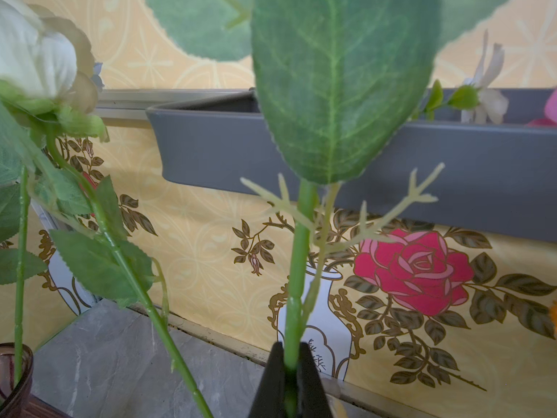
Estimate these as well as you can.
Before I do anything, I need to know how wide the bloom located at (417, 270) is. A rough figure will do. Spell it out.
one hundred fourteen millimetres
